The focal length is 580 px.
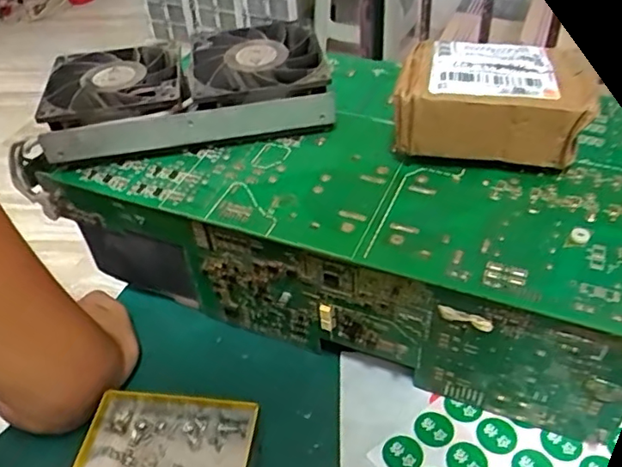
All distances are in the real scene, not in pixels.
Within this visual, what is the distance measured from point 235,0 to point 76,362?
2282 mm

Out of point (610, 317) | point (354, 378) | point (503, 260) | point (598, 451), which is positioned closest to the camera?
point (610, 317)

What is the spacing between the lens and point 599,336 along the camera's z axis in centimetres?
29.0

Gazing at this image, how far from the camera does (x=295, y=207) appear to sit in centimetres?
35.7

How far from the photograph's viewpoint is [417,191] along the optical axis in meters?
0.362

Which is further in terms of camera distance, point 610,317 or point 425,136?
point 425,136

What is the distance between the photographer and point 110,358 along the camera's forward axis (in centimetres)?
37.3

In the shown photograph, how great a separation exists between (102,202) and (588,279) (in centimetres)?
30.1

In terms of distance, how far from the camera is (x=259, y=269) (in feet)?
1.217

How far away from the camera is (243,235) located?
0.353 meters

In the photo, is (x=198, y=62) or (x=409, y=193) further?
(x=198, y=62)

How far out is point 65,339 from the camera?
0.327 metres

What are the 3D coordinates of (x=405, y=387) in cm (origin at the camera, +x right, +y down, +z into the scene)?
(6.4, 10.4, 39.4)

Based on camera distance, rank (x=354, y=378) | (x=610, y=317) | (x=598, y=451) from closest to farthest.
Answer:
(x=610, y=317) < (x=598, y=451) < (x=354, y=378)

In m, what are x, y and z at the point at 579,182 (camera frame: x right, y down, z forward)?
(0.164, -0.031, 0.358)

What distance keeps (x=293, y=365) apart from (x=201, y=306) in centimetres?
8.5

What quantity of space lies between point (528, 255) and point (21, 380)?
0.284 metres

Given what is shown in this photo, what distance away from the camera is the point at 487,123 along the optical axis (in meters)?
0.345

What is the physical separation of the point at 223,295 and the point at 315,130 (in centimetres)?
13.3

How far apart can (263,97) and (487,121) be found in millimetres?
143

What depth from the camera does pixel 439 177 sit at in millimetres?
371

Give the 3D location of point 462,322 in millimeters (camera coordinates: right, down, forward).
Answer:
(85, 50, 326)
